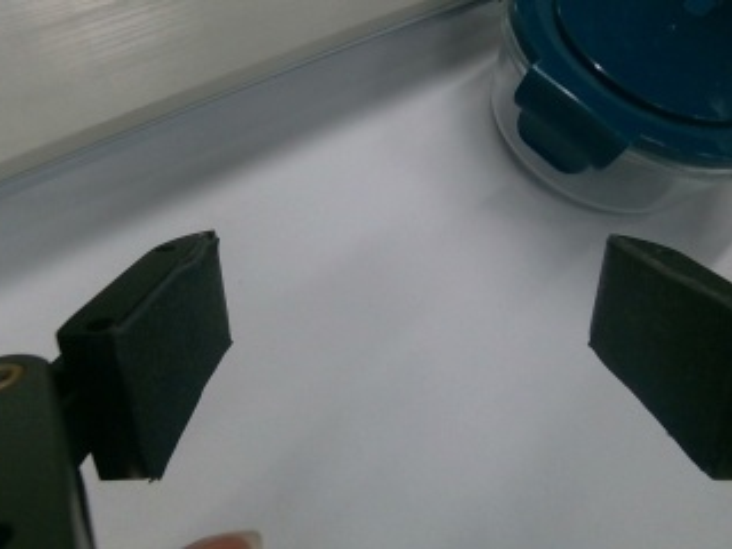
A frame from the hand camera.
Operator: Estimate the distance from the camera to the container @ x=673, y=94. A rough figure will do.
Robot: 20 centimetres
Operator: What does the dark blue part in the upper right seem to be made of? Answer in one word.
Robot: Plastic
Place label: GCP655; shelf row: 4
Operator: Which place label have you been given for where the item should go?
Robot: The place label is GCP655.
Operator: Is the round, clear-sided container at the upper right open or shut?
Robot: The container is shut.
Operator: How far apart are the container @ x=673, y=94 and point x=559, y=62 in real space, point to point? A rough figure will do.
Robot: 5 centimetres
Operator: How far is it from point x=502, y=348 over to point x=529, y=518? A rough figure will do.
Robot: 7 centimetres
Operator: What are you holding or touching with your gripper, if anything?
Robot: I'm not holding anything between my gripper's jaws.
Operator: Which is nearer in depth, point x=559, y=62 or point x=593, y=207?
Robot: point x=559, y=62
